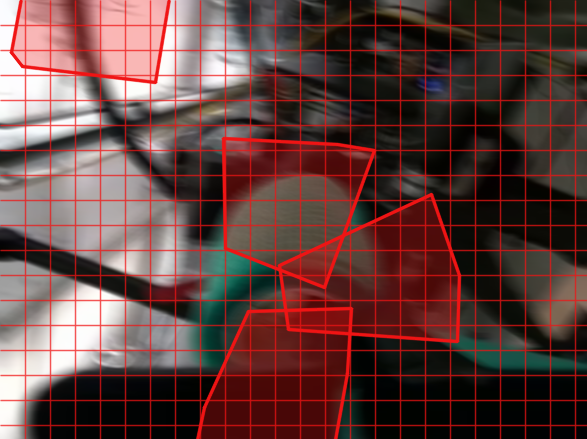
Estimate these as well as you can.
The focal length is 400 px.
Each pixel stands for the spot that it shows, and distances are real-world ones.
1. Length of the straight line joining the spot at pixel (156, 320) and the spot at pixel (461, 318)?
3.53 meters.
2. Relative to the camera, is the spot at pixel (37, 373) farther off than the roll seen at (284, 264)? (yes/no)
Yes.
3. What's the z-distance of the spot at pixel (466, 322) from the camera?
2.32 meters.
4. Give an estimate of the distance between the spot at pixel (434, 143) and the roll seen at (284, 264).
0.15 meters.
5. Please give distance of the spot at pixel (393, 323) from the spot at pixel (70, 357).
4.59 meters.
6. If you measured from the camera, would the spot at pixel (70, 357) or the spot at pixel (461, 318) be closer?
The spot at pixel (461, 318).
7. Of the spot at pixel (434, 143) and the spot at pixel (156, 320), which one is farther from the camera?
The spot at pixel (156, 320).
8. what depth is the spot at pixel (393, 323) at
0.07 meters.
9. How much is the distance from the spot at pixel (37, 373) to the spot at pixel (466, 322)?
3.53 meters.
